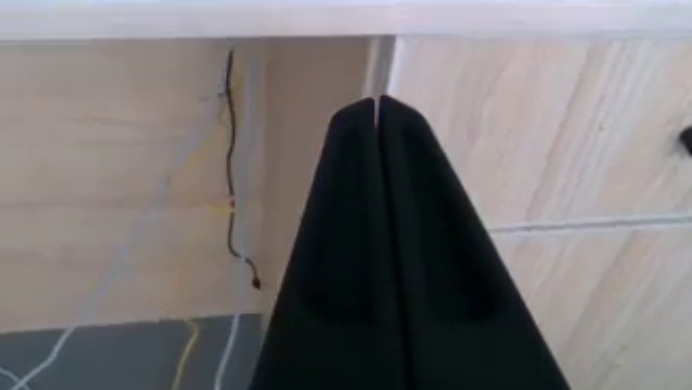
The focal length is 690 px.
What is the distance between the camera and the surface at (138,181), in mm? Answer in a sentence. Looking through the camera, the surface at (138,181) is about 951 mm away.
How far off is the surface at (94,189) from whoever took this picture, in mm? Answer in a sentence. The surface at (94,189) sits 947 mm from the camera.
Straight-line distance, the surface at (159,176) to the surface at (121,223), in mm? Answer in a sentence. The straight-line distance between the surface at (159,176) and the surface at (121,223) is 111 mm.
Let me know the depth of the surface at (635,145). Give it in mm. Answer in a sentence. Measured from the camera, the surface at (635,145) is 344 mm away.
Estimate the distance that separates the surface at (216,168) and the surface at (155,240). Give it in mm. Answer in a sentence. The surface at (155,240) lies at a distance from the surface at (216,168) of about 178 mm.
